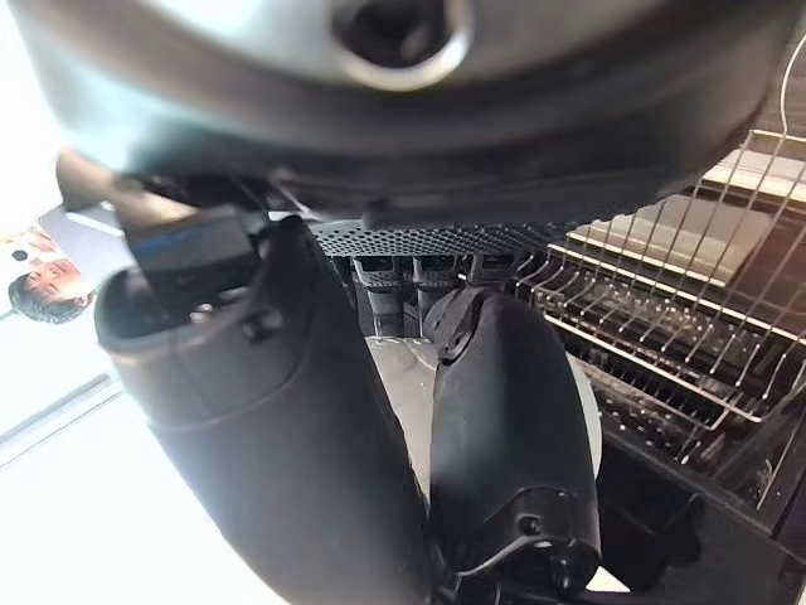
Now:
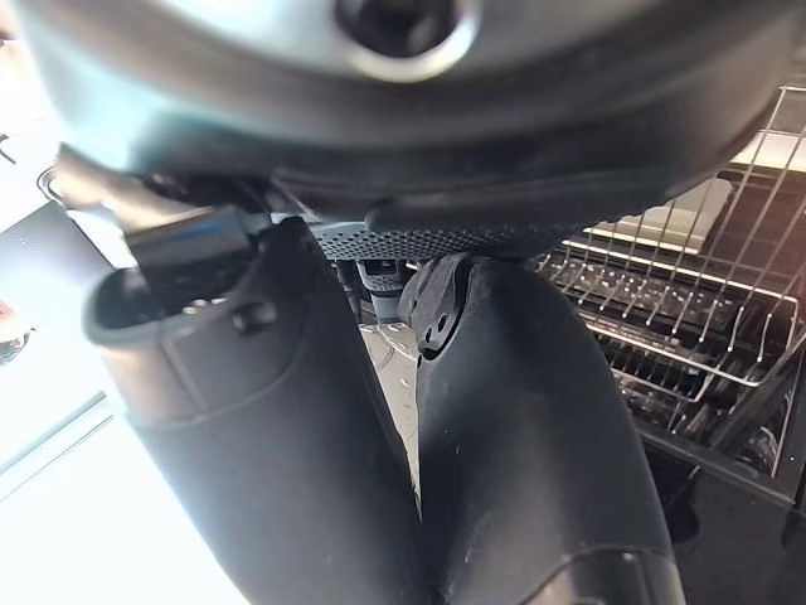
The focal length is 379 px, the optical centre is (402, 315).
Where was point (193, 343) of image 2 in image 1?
moved
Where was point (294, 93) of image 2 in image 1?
moved
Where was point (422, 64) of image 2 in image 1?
moved
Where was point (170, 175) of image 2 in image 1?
on the gripper
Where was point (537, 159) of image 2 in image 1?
on the gripper
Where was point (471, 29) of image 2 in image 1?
moved
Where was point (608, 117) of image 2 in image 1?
on the gripper
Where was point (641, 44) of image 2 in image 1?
on the gripper
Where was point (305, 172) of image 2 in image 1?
on the gripper
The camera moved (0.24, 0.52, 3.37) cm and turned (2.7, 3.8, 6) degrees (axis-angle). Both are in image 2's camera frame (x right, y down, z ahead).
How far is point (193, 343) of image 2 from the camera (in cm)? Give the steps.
Match in image 1: it moved, so can't triangulate
Depth ~ 5.1 cm
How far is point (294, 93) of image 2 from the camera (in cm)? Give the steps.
Match in image 1: it moved, so can't triangulate
Depth ~ 4.5 cm
